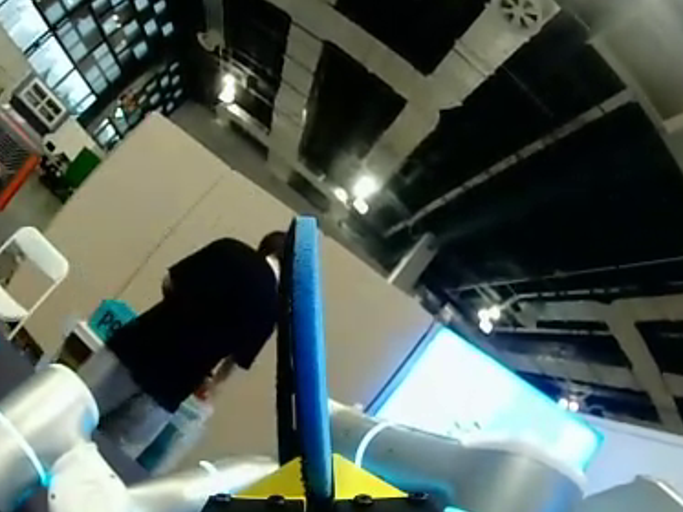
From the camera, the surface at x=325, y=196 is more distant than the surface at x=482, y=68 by 4.3 m.
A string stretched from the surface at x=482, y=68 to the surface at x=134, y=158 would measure 4.9 m.
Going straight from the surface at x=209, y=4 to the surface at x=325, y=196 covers 5.4 m.
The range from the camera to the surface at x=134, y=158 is 2.2 m.
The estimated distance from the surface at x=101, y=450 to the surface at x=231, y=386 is 1.2 m.
